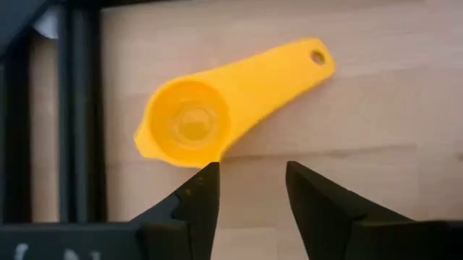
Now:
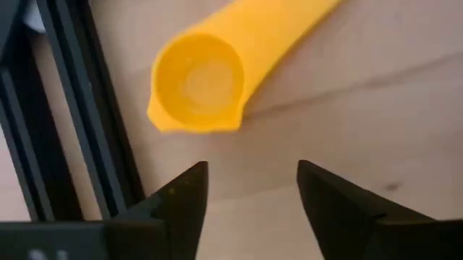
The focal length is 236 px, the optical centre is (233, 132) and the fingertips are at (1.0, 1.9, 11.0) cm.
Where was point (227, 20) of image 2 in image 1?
[224, 76]
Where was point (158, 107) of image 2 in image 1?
[146, 134]
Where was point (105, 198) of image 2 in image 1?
[67, 206]
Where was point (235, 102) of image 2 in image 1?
[218, 143]
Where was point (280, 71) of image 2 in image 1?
[259, 128]
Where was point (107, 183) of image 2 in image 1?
[74, 191]
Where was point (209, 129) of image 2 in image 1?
[189, 164]
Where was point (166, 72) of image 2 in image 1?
[161, 106]
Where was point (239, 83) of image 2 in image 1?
[224, 129]
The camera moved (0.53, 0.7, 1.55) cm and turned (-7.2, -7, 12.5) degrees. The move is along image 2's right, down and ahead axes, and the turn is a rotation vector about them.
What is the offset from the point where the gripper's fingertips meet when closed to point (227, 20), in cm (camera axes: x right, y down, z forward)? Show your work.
Same point in image 1: (224, 76)
Lens distortion: small
Corrected for the turn = (224, 76) rotated by (7.2, 7, -12.5) degrees = (237, 44)
Shift in y = 44 - 20 = 24 px
Pixels from centre = 44 - 132 = -88 px
Depth = (focal length × move down - pixels from centre × move ahead) / shift = (236 × 0.7 - (-88) × 1.55) / 24 = (165.2 - (-136.4)) / 24 = 301.6 / 24 = 12.6 cm
Right of the camera = (x - centre x) × depth / focal length = (227 - 233) × 12.6 / 236 = -0.3 cm
Down from the camera = (y - centre y) × depth / focal length = (20 - 132) × 12.6 / 236 = -6.0 cm
Offset = (right, down, depth) - fingertips = (-0.3, -6.0, 12.6) - (1.0, 1.9, 11.0) = (-1.3, -7.9, 1.6) cm
Between the fingers? no
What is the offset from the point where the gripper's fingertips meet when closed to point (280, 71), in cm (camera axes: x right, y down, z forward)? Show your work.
Same point in image 1: (259, 128)
Lens distortion: small
Corrected for the turn = (259, 128) rotated by (7.2, 7, -12.5) degrees = (284, 89)
Shift in y = 89 - 71 = 18 px
Pixels from centre = 89 - 132 = -43 px
Depth = (focal length × move down - pixels from centre × move ahead) / shift = (236 × 0.7 - (-43) × 1.55) / 18 = (165.2 - (-66.65)) / 18 = 231.85 / 18 = 12.9 cm
Right of the camera = (x - centre x) × depth / focal length = (280 - 233) × 12.9 / 236 = 2.6 cm
Down from the camera = (y - centre y) × depth / focal length = (71 - 132) × 12.9 / 236 = -3.3 cm
Offset = (right, down, depth) - fingertips = (2.6, -3.3, 12.9) - (1.0, 1.9, 11.0) = (1.6, -5.2, 1.9) cm
Between the fingers? no
